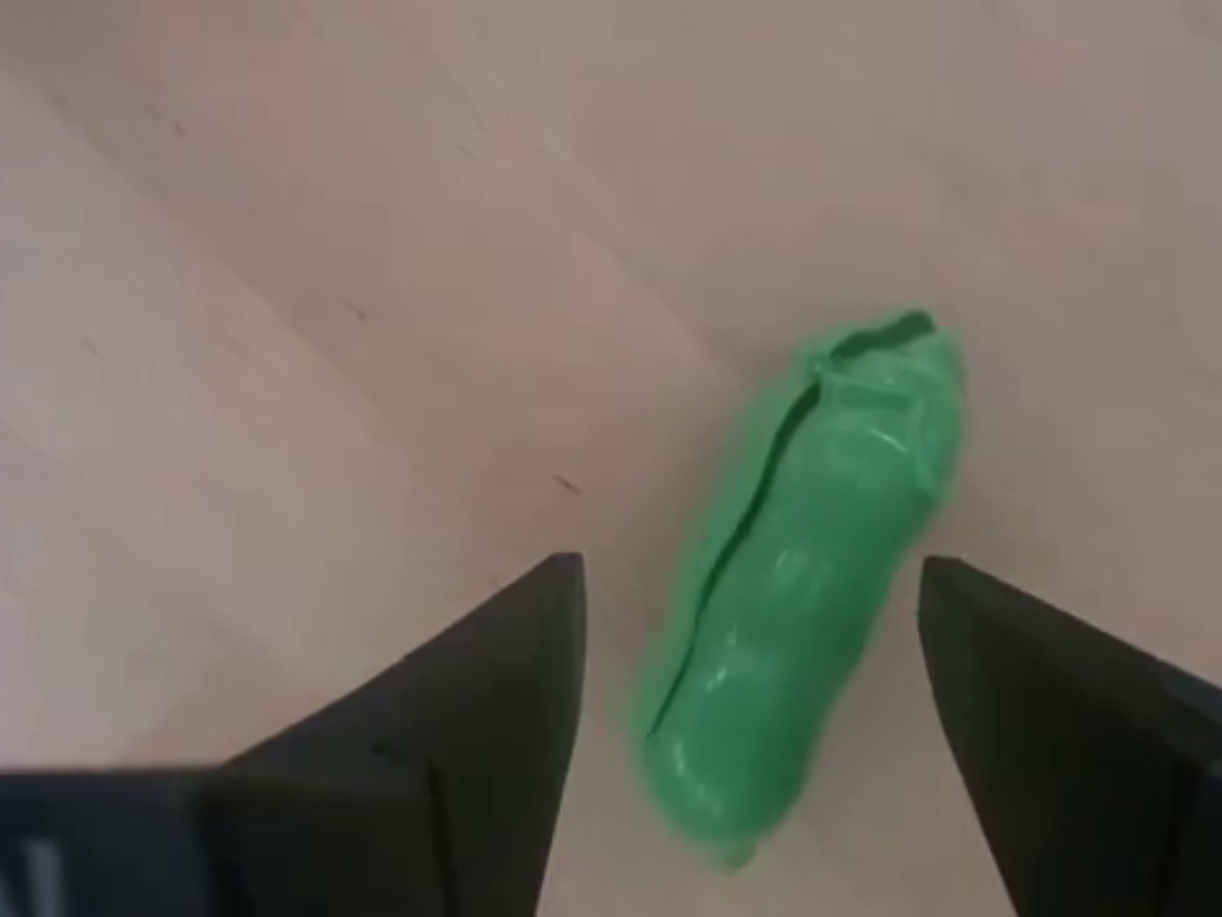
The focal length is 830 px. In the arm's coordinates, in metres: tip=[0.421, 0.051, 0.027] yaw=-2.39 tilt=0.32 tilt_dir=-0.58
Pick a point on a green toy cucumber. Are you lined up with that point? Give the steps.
Green toy cucumber: pixel (800, 587)
Spot straight below the gripper: (771, 576)
Error right in the picture: about 0.004 m
Error up in the picture: about -0.002 m
Picture right, in the arm's axes = (cos(yaw), sin(yaw)) = (cos(-2.39), sin(-2.39)) = (-0.731, -0.683)
Picture up, in the arm's axes = (-sin(yaw), cos(yaw)) = (0.683, -0.731)
Move = error right * picture right + error up * picture up = 0.004 * (-0.731, -0.683) + (-0.002) * (0.683, -0.731) = (-0.004, -0.001) m
Goal = tip + move = (0.421, 0.051) + (-0.004, -0.001) = (0.417, 0.050) m
Length of the move = sqrt((-0.004)^2 + (-0.001)^2) = 0.004 m
Lined up (within 0.02 m)? 0.004 < 0.02, so yes
